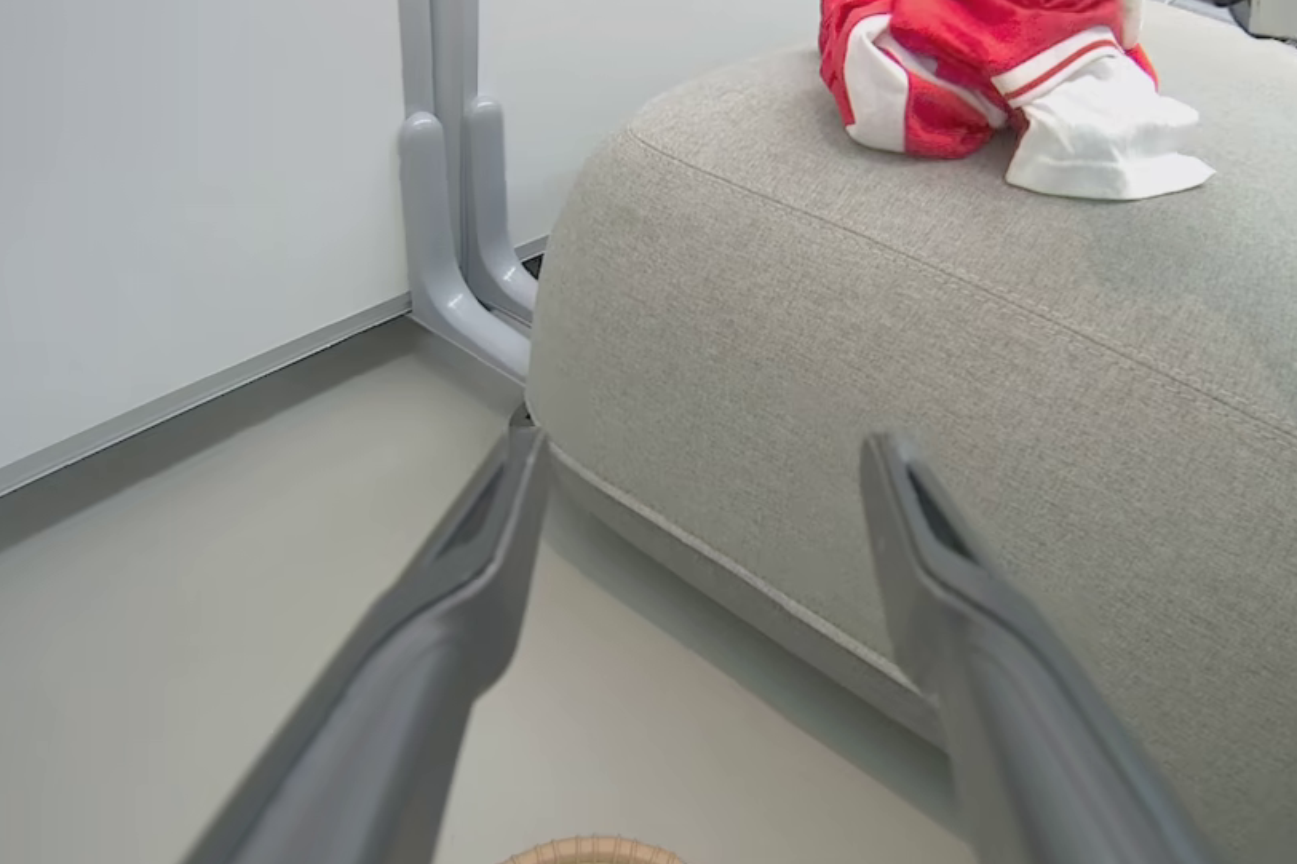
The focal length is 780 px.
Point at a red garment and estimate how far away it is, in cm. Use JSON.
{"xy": [997, 13], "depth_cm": 37.6}
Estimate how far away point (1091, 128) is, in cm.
37.1
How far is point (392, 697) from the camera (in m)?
0.07
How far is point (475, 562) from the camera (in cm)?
8.5
